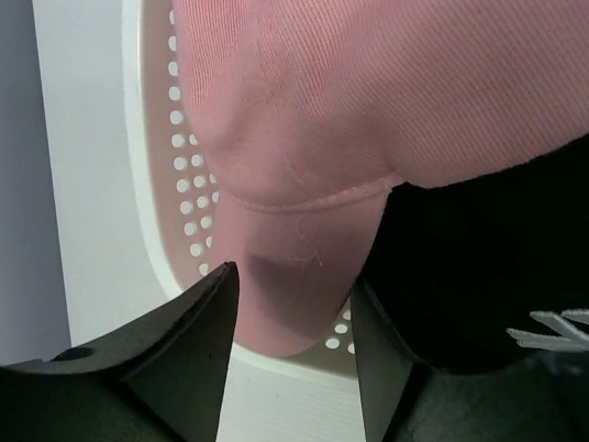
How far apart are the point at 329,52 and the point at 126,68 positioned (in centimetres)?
14.8

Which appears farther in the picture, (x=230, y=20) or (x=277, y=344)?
(x=277, y=344)

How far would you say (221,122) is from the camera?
121mm

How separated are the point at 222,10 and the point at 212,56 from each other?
0.012 meters

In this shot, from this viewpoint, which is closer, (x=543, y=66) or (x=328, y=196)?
(x=543, y=66)

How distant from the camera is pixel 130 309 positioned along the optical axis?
358mm

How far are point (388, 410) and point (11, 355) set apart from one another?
1.345 ft

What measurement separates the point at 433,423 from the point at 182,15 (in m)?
0.118

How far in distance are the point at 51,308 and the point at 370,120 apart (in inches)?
16.42

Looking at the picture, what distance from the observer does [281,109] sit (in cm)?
10.1

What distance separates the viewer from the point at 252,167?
12.1 centimetres

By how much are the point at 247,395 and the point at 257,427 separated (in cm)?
2.8

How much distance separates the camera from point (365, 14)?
0.078 metres

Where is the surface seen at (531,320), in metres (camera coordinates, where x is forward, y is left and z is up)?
(0.107, -0.061, -0.025)

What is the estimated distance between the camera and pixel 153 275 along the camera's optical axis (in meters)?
0.340

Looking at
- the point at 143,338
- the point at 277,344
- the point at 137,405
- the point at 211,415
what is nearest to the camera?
the point at 137,405

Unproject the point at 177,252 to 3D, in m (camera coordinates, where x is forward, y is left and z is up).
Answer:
(0.224, 0.060, -0.016)

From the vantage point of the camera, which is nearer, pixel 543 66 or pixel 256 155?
pixel 543 66

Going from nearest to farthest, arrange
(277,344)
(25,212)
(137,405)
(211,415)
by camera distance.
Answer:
(137,405)
(211,415)
(277,344)
(25,212)

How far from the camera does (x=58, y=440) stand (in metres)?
0.051

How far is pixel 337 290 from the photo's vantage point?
0.445 ft

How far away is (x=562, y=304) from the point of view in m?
0.100

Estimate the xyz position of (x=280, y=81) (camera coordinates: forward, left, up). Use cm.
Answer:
(9.6, 0.3, 3.1)
